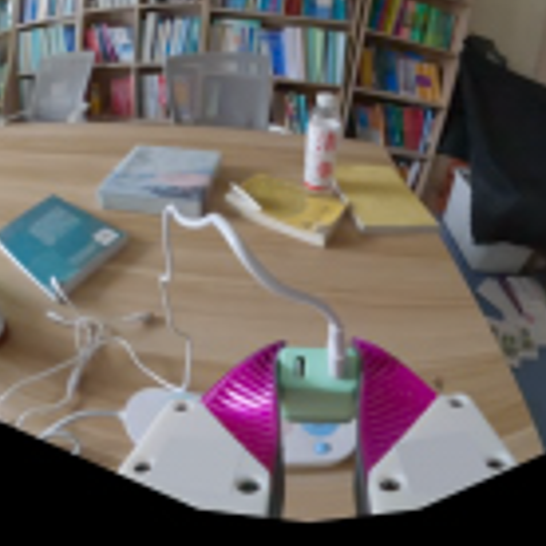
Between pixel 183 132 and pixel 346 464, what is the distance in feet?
2.954

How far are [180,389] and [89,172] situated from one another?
0.588 m

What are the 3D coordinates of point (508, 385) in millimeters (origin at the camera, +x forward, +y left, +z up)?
(379, -314, -175)

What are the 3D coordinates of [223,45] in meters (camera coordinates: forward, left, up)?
(1.532, 0.294, 1.177)

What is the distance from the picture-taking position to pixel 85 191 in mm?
638

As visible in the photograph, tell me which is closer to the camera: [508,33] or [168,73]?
[168,73]

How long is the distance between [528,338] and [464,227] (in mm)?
745

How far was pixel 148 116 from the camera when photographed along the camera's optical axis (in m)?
1.797

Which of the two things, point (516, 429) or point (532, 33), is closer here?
point (516, 429)

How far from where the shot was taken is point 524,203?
1.368m

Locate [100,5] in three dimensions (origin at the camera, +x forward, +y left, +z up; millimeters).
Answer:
(1309, 1039, 1404)

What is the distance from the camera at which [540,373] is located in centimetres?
118.7

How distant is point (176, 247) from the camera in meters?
0.549

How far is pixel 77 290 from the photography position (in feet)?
1.481

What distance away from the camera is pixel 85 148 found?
0.791 m

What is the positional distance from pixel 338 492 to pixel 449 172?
2081mm

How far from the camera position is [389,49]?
157.0cm

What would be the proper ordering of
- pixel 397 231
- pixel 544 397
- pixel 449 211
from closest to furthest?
1. pixel 397 231
2. pixel 544 397
3. pixel 449 211

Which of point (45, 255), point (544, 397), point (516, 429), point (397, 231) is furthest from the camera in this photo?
point (544, 397)

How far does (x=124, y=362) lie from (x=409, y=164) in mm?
2059

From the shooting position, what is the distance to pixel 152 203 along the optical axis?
1.935 ft

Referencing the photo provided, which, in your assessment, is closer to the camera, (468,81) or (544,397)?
(544,397)

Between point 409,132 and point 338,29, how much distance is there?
0.746 meters
